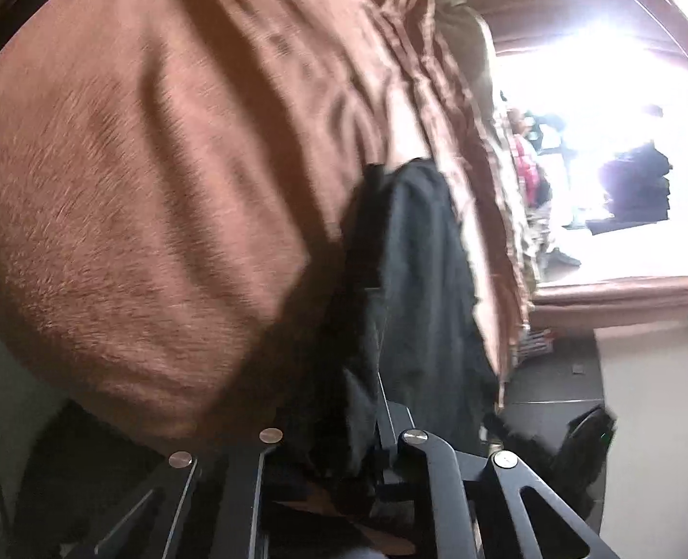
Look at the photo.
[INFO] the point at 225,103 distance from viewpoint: 12.4 cm
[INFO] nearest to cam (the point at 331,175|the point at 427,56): the point at 331,175
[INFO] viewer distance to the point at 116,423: 7.1 cm
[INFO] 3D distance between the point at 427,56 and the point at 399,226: 69.2 cm
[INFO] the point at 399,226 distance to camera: 19.5 cm
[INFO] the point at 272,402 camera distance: 13.2 cm
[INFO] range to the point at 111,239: 8.1 cm
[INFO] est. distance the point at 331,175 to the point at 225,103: 8.8 cm
